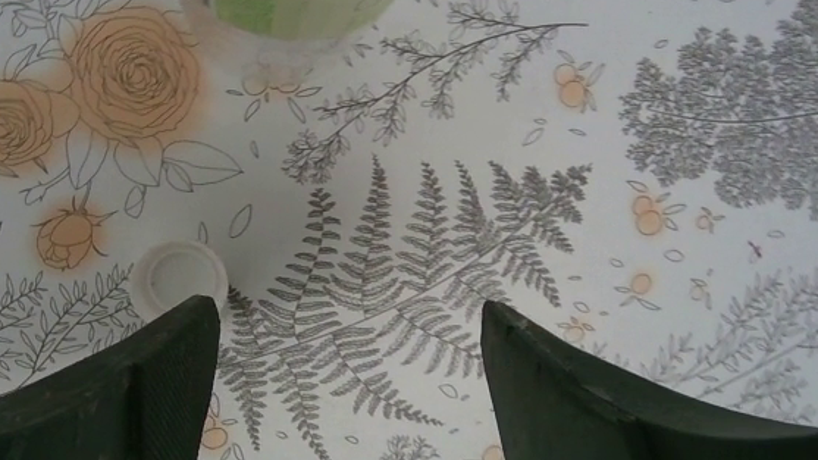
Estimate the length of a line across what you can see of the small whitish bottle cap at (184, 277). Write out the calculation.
True size ≈ 3.2 cm
Opposite edges: (129, 283), (227, 273)
Size in the image = √((227 - 129)² + (283 - 273)²) = 99 px
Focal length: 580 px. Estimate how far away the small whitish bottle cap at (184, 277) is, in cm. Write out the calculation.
Distance from the camera = focal length · true size / size in the image = 580 · 3.2 / 99 = 18.7 cm
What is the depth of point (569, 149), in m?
0.21
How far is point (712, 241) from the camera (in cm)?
23.0
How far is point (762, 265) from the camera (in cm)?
23.6
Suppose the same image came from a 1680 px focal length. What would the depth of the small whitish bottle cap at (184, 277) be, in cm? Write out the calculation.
Distance from the camera = focal length · true size / size in the image = 1680 · 3.2 / 99 = 54.3 cm
